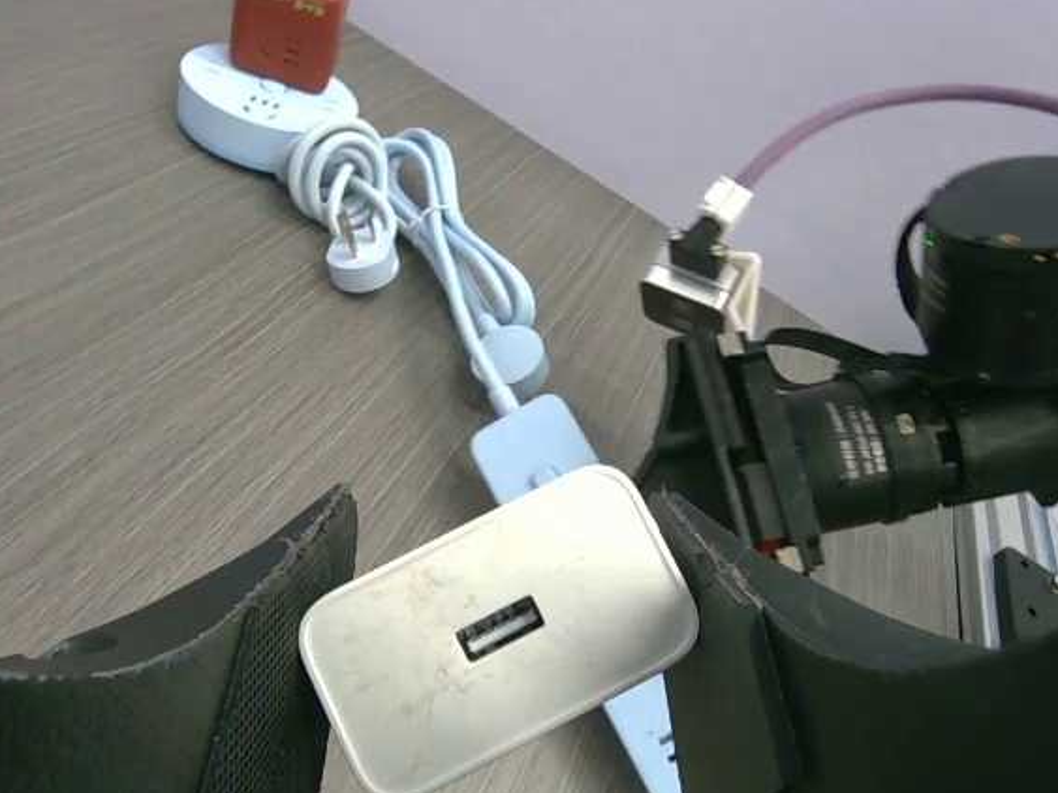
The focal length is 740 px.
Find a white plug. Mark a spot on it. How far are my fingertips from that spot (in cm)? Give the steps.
Where the fingertips would meet: pixel (509, 508), depth ≈ 14.9 cm
White plug: pixel (497, 654), depth ≈ 9.9 cm
Forward = object depth − fingertip depth = 9.9 − 14.9 = -5.0 cm
Right of the fingertips ≈ -0.1 cm
Down from the fingertips ≈ 1.4 cm
Straight-line distance = √(forward² + right² + down²) = √((-5.0)² + (-0.1)² + 1.4²) = 5.2 cm
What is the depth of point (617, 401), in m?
0.420
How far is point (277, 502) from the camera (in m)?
0.293
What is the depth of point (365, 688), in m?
0.096
